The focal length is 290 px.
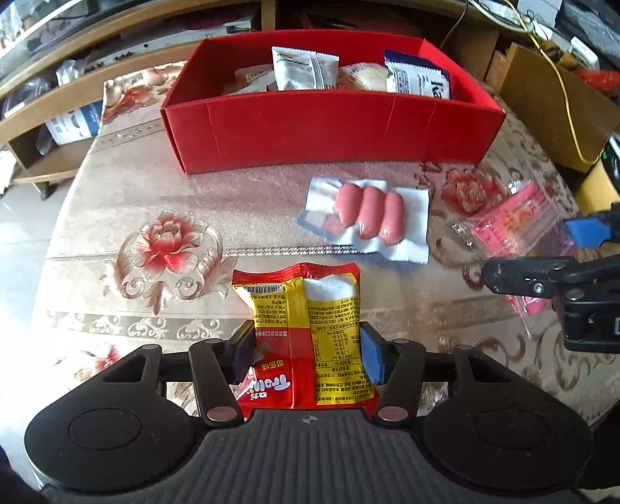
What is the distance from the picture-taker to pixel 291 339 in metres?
0.134

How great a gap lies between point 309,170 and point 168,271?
0.133 metres

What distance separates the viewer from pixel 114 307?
16.2 cm

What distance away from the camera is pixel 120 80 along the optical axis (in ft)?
1.007

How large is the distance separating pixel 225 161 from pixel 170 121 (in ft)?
0.187

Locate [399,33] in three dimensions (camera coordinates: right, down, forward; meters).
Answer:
(0.157, -0.396, 0.369)

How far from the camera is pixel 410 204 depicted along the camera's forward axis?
8.10 inches

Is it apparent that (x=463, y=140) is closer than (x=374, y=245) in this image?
No

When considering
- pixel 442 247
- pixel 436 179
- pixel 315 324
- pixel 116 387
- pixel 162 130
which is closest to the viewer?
pixel 116 387

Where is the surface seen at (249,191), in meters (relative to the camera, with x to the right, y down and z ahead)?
(-0.046, -0.053, 0.213)

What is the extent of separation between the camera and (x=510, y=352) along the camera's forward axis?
159 millimetres

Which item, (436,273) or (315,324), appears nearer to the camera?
(315,324)

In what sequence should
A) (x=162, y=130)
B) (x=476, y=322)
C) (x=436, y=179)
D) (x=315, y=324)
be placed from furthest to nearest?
1. (x=162, y=130)
2. (x=436, y=179)
3. (x=476, y=322)
4. (x=315, y=324)

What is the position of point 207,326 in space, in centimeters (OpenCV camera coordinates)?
(-6.0, 3.9, 16.2)

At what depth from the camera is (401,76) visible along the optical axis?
0.198m

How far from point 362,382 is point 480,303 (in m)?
0.108

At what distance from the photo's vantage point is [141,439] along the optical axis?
0.149 feet

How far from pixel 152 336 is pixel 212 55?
1.014 ft

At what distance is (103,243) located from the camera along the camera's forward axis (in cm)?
18.5

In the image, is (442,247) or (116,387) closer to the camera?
(116,387)

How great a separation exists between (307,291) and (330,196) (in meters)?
0.082

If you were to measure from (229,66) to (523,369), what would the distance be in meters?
0.420

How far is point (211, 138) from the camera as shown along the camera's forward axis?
192 mm
